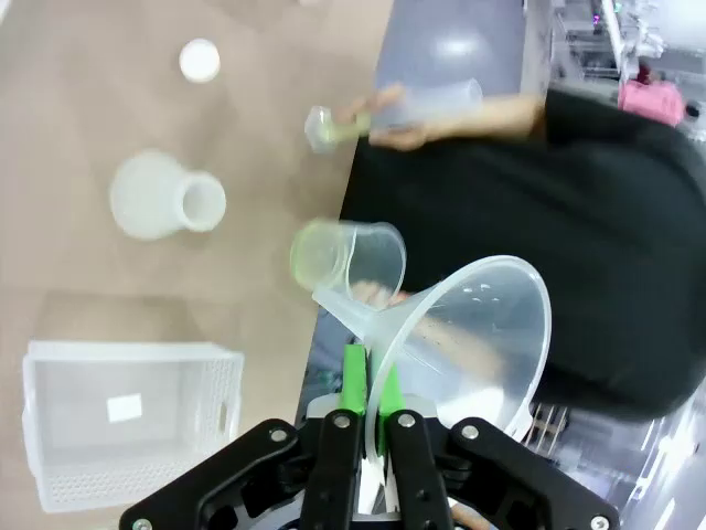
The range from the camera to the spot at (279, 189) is 58 cm.
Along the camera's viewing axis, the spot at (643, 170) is 44 cm out.
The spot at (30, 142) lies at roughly 32 cm from the camera.
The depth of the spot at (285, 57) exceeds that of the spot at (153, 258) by 7 cm.
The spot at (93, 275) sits 41 cm from the camera.
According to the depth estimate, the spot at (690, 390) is 41 cm from the camera.
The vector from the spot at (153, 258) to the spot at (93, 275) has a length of 8 cm.
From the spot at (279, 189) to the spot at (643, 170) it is 53 cm.
